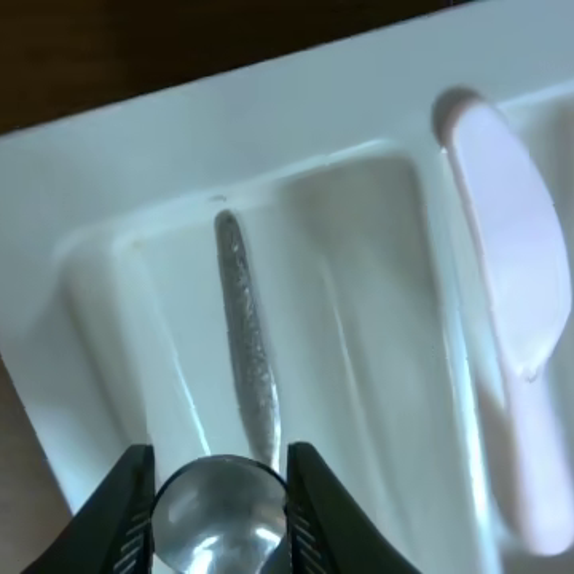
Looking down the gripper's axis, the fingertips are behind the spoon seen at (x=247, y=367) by 6 cm.
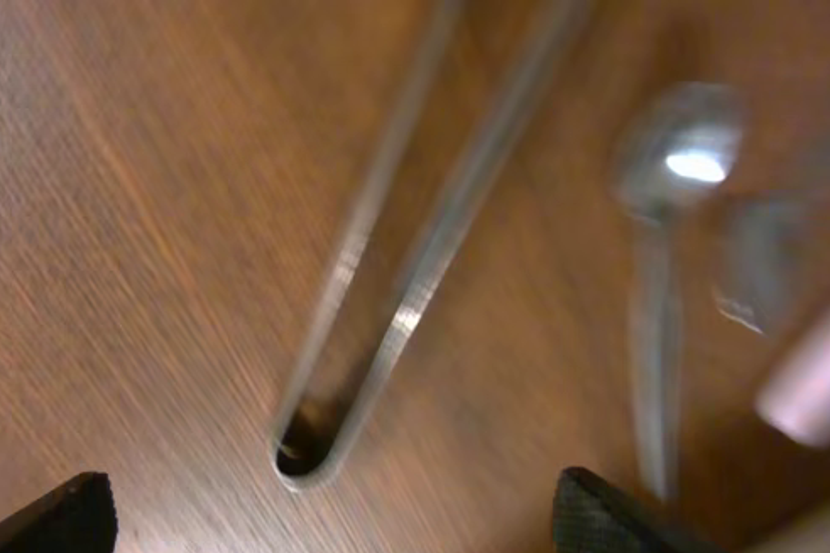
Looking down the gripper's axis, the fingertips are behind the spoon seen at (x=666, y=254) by 10 cm.
